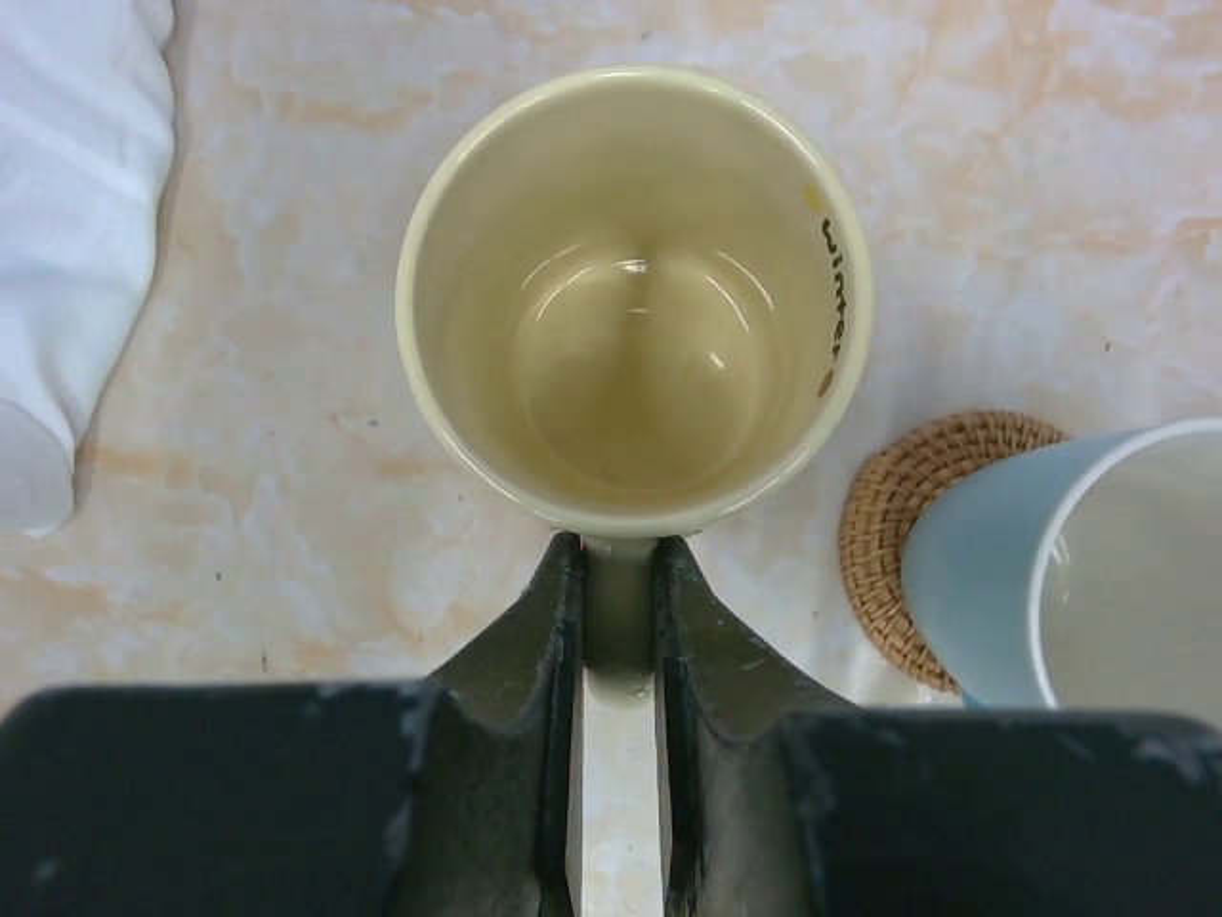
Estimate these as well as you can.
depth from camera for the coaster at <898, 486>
I'd say 25.5 centimetres.

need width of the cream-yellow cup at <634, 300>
Around 7.3 centimetres, I'd say.

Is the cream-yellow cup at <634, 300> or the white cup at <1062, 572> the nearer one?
Looks like the cream-yellow cup.

